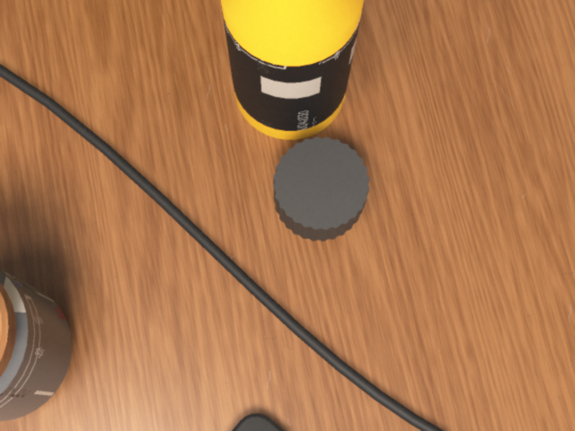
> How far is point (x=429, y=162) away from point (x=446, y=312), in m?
Roughly 0.083m.
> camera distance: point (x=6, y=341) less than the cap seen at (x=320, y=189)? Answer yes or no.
Yes.
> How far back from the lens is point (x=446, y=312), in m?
Roughly 0.459m.
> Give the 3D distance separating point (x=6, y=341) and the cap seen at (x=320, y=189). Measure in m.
Roughly 0.173m.
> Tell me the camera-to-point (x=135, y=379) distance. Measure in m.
Roughly 0.450m.
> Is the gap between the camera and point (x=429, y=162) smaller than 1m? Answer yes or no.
Yes.
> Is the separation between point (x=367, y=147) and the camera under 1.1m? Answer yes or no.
Yes.
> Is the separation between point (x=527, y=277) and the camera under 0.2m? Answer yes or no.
No.
